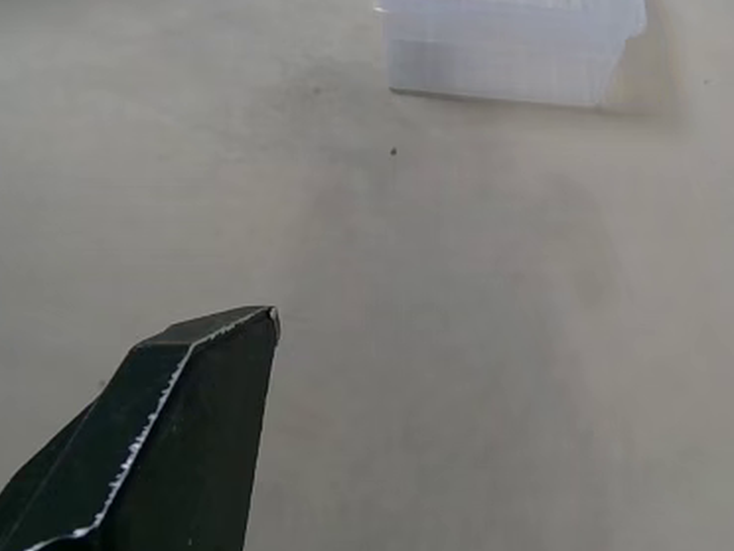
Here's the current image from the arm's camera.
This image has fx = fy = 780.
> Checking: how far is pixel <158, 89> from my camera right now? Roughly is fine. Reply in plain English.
Looking through the camera, pixel <158, 89> is about 30 cm away.
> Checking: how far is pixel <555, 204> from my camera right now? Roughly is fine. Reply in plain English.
Looking through the camera, pixel <555, 204> is about 27 cm away.
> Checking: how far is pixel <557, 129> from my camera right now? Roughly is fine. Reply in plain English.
Looking through the camera, pixel <557, 129> is about 29 cm away.
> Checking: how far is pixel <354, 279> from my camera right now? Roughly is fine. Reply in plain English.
Looking through the camera, pixel <354, 279> is about 25 cm away.
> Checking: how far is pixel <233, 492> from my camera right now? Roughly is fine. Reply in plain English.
Looking through the camera, pixel <233, 492> is about 9 cm away.
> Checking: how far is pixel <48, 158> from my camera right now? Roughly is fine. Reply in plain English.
Looking through the camera, pixel <48, 158> is about 28 cm away.
